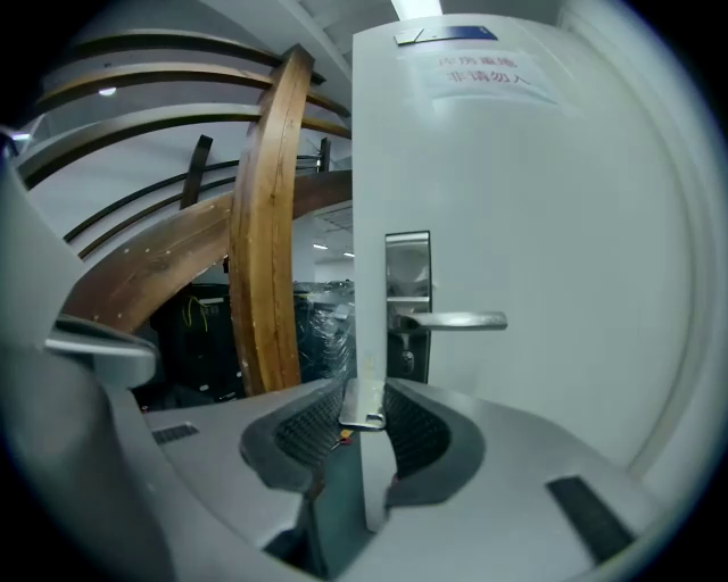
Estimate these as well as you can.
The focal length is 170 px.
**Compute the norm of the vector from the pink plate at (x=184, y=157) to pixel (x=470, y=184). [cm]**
no pink plate in view

